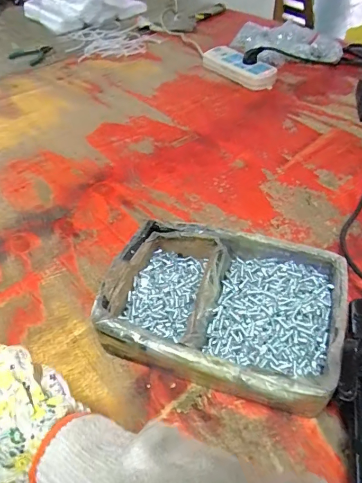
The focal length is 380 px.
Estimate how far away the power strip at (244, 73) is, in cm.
88.3
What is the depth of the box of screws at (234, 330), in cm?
42.7
